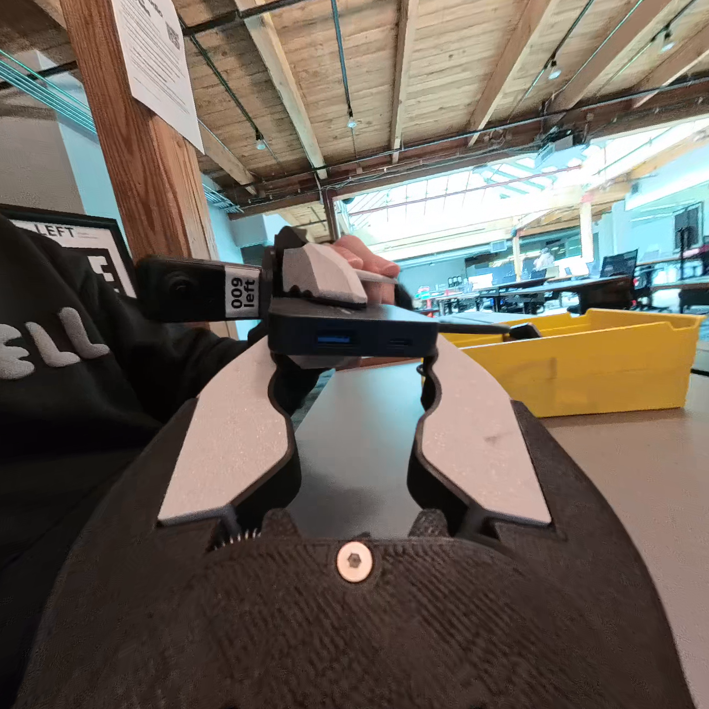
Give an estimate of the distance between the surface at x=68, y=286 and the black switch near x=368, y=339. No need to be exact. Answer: roughly 14 in
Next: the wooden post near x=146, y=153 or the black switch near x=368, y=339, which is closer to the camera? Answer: the black switch
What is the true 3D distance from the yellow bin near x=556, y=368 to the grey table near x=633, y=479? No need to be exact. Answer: roughly 5 in
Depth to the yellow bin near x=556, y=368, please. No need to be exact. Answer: roughly 14 in
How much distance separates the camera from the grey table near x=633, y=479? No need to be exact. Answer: roughly 9 in
